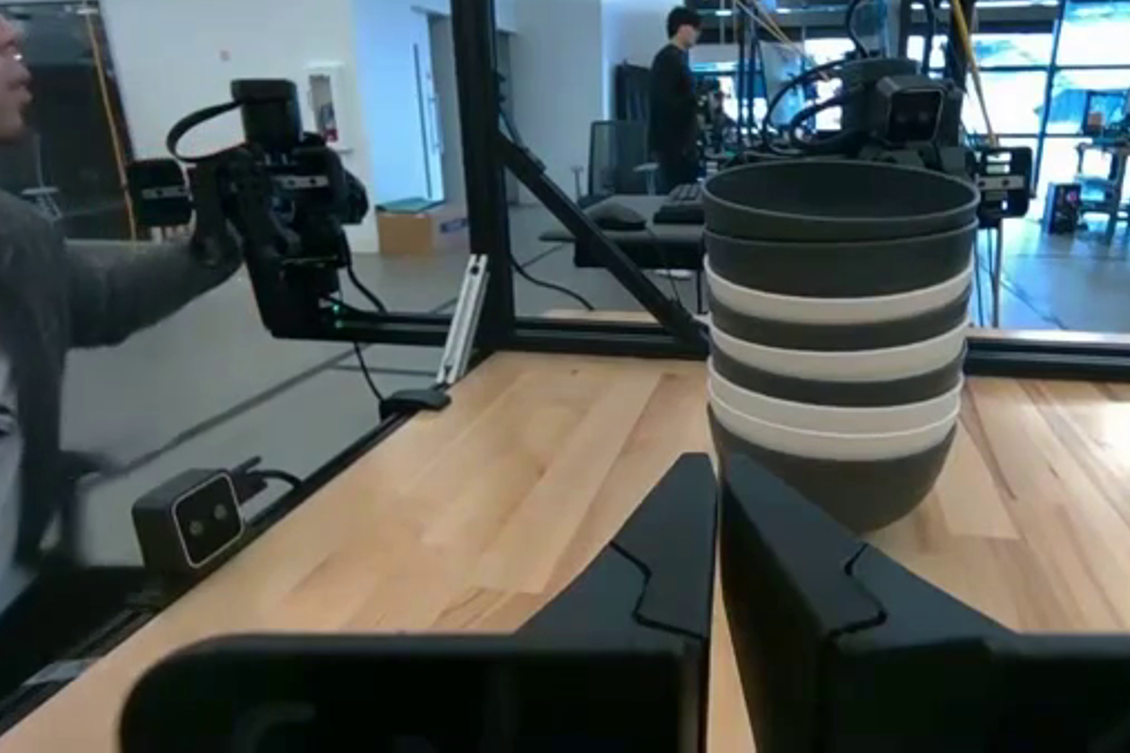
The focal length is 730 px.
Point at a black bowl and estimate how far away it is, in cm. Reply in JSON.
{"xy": [861, 270], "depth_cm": 34.8}
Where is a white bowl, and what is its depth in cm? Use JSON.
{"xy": [899, 362], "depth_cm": 36.8}
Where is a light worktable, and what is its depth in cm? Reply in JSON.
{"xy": [1128, 511], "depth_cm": 47.7}
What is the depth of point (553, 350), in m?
0.806
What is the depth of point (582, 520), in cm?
47.4
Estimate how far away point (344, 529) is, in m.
0.463
